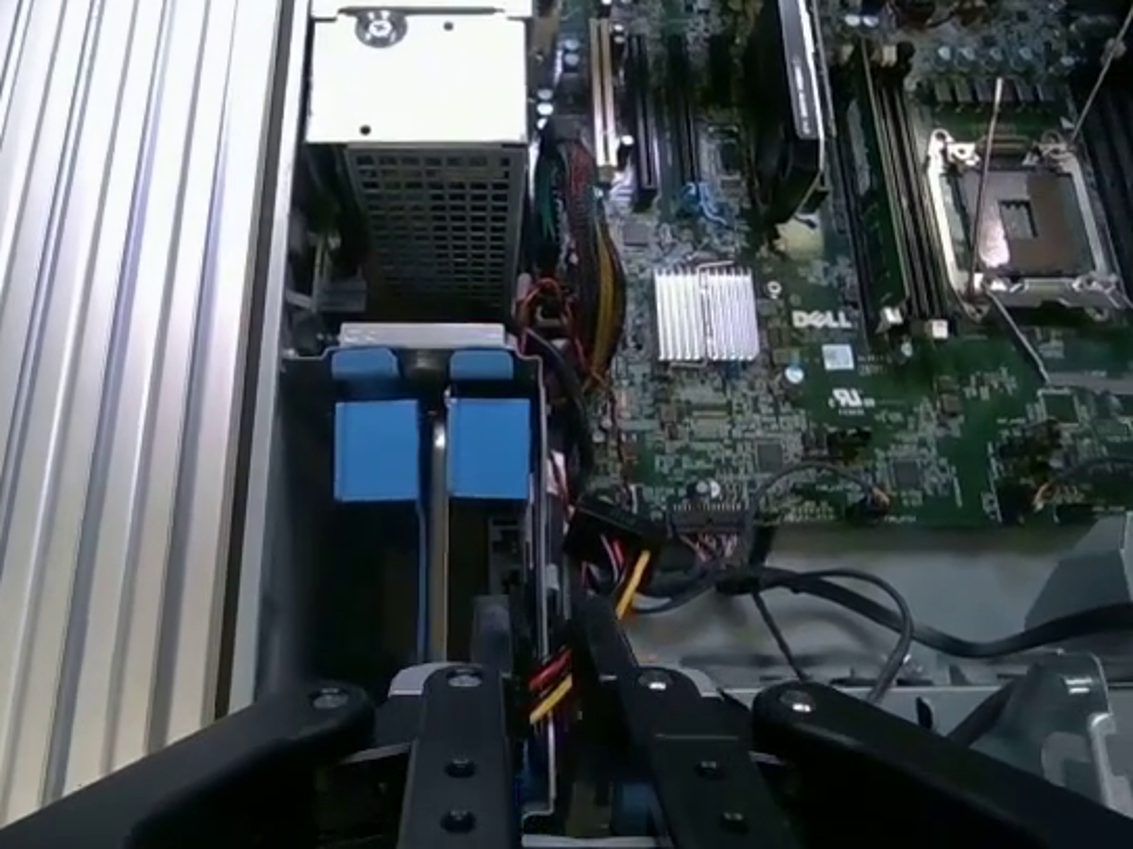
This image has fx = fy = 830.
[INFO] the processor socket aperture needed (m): 0.077
